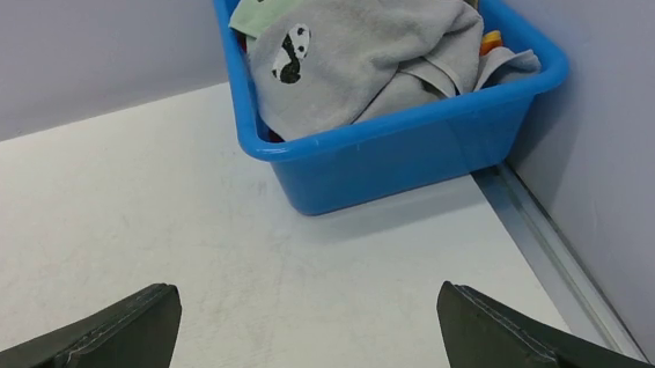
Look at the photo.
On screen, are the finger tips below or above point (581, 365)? In the picture, the finger tips are above point (581, 365).
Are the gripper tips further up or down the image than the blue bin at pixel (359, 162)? In the image, the gripper tips appear further down.
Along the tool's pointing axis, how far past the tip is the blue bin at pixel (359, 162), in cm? Roughly 24.4 cm ahead of the tips.
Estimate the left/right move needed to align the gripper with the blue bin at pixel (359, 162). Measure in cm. That's 5.0 cm to the right.
